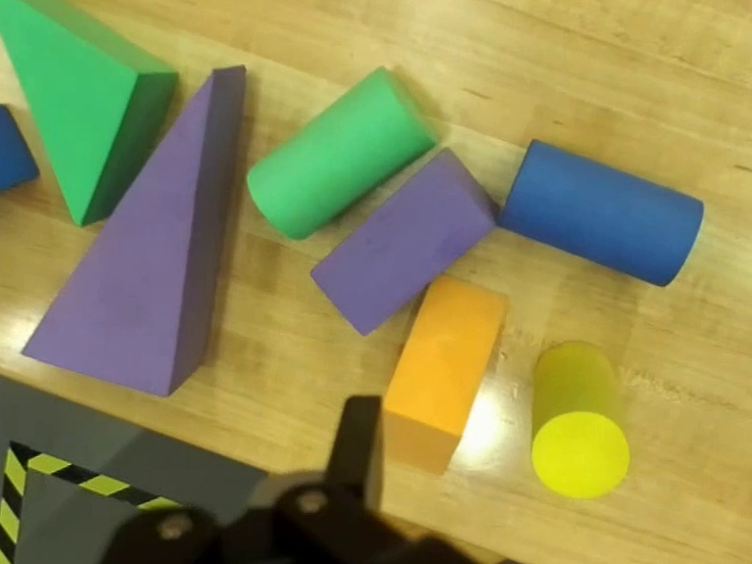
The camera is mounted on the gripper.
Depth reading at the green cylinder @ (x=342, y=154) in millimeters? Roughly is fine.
about 303 millimeters
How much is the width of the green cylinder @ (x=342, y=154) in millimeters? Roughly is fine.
about 37 millimeters
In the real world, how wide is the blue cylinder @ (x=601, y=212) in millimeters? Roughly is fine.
about 36 millimeters
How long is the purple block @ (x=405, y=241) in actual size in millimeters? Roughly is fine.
about 80 millimeters
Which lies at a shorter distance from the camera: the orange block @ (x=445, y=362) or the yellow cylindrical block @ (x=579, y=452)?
the yellow cylindrical block
